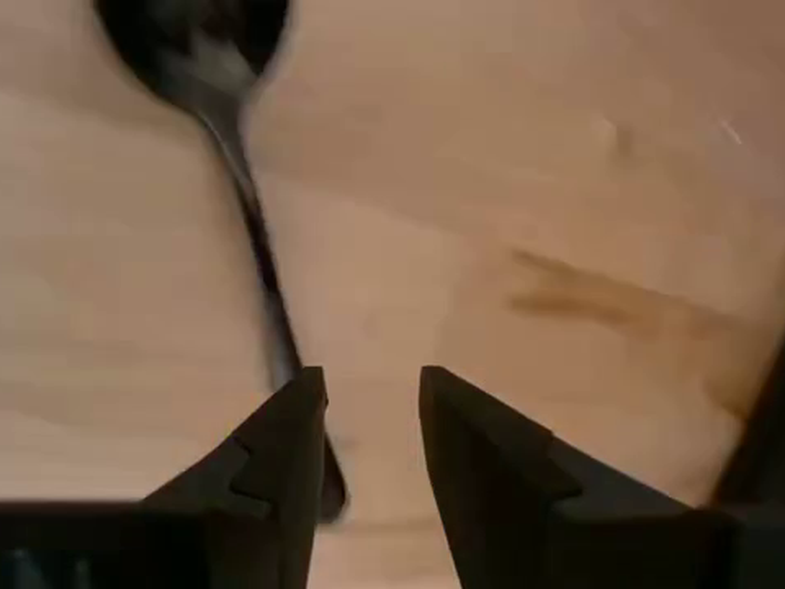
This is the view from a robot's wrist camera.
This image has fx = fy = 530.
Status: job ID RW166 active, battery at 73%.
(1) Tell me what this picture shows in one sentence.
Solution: A blurry close-up shows a dark, shiny spoon on a light wooden surface with brown marks, with two black gripper fingers at the bottom.
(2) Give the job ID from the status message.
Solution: RW166
(3) Q: lateral offset of the spoon near (223,149) from the end effector's fingertips.
Solution: Left: 3.4 cm.
(4) Gripper-frame vertical error to the spoon near (223,149)?
Solution: Up: 4.5 cm.
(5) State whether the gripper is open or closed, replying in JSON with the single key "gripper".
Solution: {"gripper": "open"}
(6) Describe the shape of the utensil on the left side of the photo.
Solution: It has a long, thin handle with a rounded bowl at one end.
